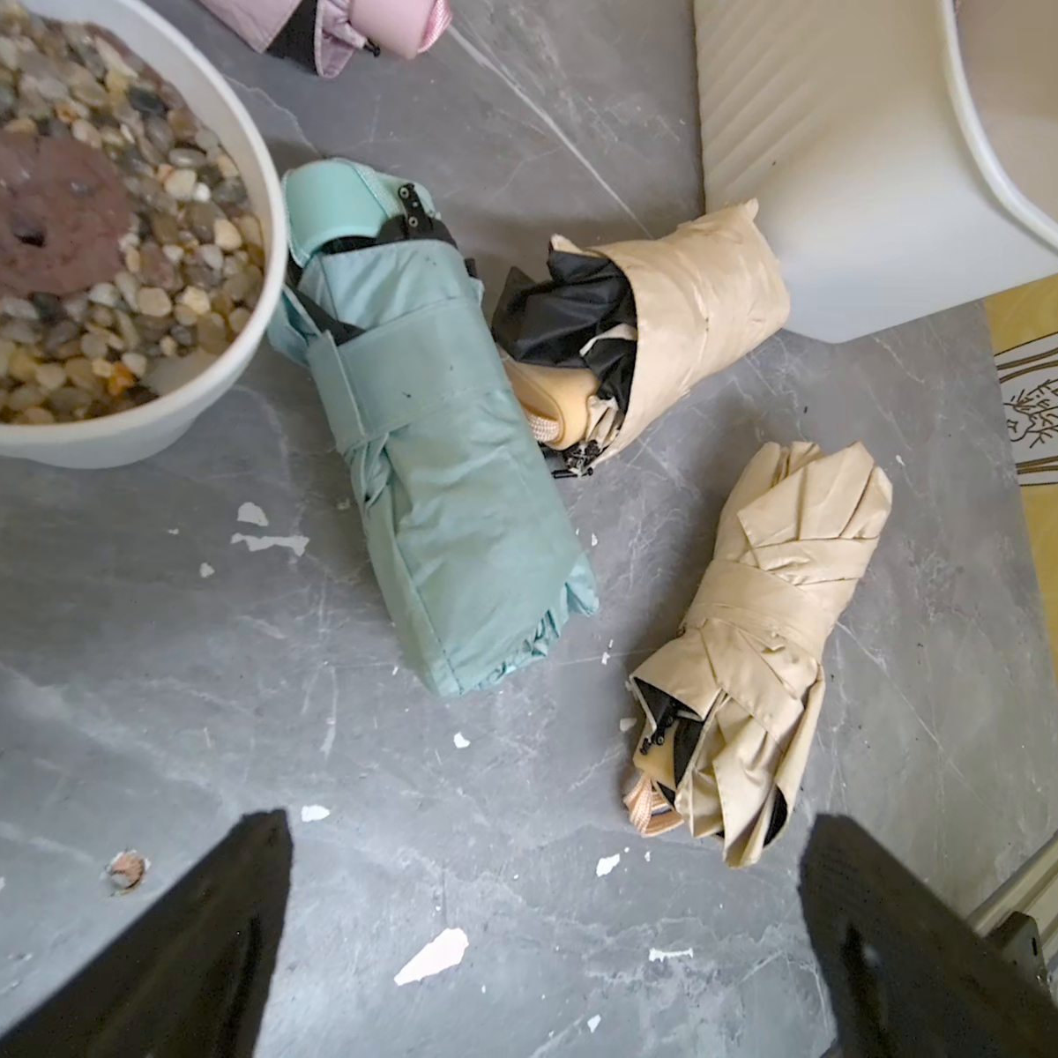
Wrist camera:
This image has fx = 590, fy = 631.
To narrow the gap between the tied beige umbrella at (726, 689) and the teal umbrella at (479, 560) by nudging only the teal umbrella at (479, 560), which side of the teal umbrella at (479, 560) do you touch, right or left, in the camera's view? Left.
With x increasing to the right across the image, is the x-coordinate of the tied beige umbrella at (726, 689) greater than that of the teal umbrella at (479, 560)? Yes.
